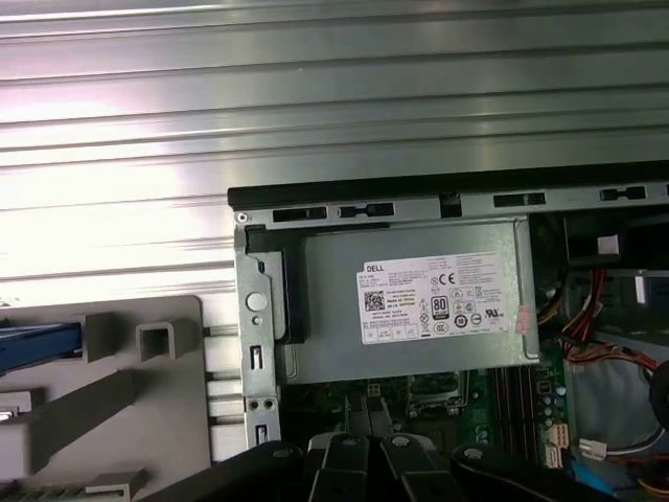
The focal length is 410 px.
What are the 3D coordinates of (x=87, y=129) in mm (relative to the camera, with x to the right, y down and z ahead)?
(-228, -117, 377)

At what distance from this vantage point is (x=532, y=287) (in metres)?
0.217

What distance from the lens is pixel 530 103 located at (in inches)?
15.18

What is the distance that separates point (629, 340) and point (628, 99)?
0.783ft

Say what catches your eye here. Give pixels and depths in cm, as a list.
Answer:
- bench (315,106): 38.1 cm
- grey holder (158,417): 36.1 cm
- disk (38,345): 28.1 cm

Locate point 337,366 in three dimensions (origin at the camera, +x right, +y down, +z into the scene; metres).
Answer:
(0.001, 0.057, 0.214)

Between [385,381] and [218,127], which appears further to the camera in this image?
[218,127]

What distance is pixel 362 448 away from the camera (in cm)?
10.8

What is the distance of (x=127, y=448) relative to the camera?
35.9cm

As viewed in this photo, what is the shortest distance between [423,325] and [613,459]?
0.284 meters

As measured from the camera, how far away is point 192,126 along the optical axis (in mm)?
378

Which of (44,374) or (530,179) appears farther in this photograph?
(44,374)

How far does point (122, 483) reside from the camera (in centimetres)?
33.6

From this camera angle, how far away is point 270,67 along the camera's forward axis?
1.252 ft

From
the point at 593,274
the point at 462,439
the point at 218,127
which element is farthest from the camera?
the point at 218,127

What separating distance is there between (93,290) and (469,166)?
0.362m

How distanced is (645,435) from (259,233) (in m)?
0.395

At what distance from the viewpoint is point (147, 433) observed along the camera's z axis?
36.0 centimetres
